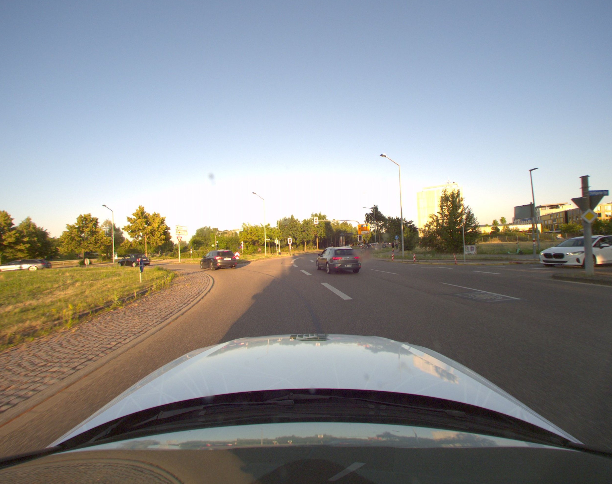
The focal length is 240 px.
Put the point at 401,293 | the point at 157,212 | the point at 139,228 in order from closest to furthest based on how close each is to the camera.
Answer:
the point at 401,293 → the point at 139,228 → the point at 157,212

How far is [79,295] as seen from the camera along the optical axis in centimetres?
689

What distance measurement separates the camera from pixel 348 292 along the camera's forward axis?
7.36m

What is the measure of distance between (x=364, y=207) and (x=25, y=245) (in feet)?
206

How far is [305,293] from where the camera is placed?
763 centimetres

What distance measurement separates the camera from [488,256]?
19957mm

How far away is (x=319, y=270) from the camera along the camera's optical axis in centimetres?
1439

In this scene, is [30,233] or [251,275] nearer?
[251,275]

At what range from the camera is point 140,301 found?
6.77m

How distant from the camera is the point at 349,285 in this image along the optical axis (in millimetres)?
8625

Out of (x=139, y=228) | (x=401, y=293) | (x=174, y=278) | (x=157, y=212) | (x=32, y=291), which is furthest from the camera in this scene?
(x=157, y=212)

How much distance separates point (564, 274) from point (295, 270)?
12.3 m

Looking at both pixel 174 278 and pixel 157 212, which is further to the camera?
pixel 157 212

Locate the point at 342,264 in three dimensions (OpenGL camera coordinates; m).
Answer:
(1.78, -1.09, -11.71)

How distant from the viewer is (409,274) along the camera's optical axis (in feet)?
36.8

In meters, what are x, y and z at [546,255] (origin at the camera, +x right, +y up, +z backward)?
(12.86, -0.71, -12.73)

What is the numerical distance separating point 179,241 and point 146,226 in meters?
17.8

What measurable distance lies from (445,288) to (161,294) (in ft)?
30.1

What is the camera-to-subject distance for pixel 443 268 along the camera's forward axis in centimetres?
1398

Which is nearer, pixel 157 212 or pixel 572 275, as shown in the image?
pixel 572 275

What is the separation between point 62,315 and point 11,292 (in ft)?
17.2

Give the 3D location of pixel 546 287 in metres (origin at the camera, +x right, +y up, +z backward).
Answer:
(7.48, -1.39, -7.40)

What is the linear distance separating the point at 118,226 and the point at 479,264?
209 feet
